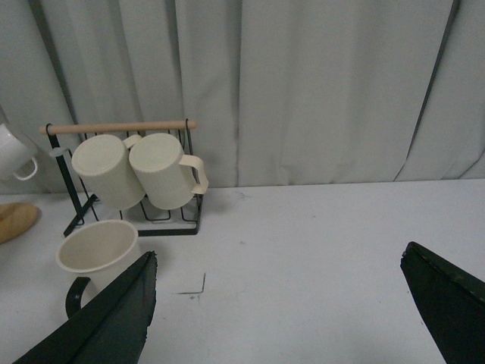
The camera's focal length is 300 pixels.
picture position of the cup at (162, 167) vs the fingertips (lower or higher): Higher.
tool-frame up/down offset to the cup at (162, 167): Down 4.5 inches.
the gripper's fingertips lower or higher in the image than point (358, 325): Higher.
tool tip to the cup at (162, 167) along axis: 11.5 inches.
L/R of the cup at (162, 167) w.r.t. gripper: Left.
